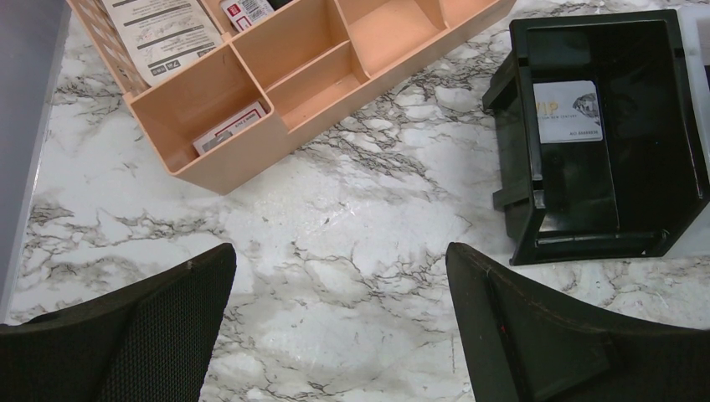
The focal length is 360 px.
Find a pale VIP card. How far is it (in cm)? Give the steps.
Pixel: (565, 100)
Edges: (566, 82), (570, 141)
Size in pixels = √((570 - 566)² + (141 - 82)²) = 59 px
Real size ≈ 5.6 cm
Depth = focal length × real size / size in pixels = 360 × 5.6 / 59 = 34.2 cm
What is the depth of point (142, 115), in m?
0.26
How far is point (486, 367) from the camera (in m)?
0.11
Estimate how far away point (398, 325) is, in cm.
31.1
